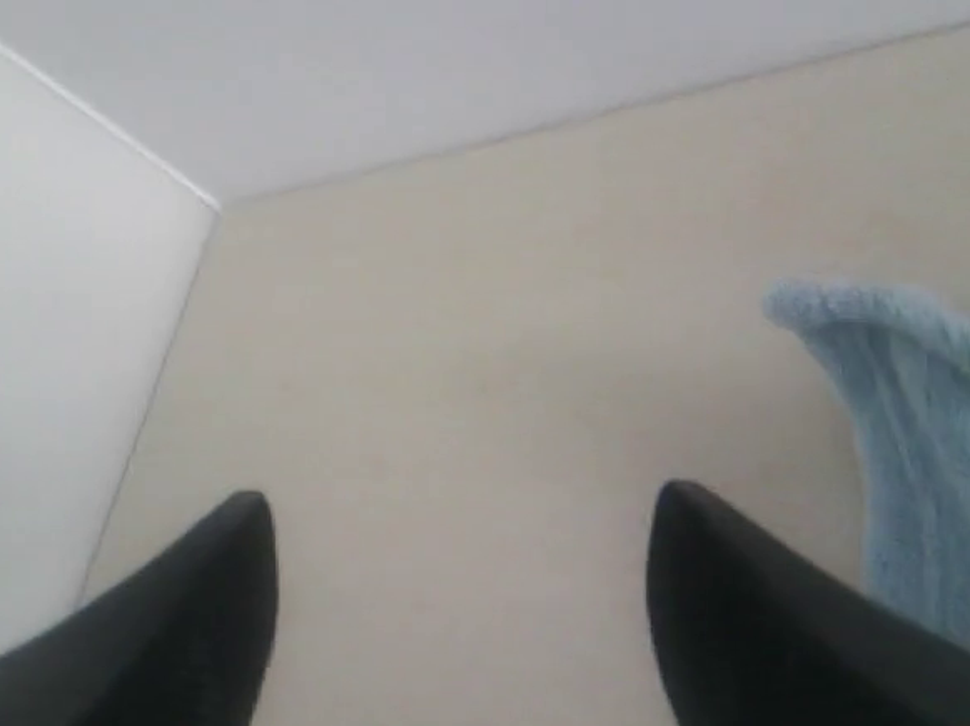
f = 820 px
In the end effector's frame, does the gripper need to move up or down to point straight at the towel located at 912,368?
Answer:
down
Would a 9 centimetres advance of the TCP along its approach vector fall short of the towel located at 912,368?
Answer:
yes
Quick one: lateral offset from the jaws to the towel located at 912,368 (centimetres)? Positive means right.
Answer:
+14.9
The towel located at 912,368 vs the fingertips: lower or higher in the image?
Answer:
higher
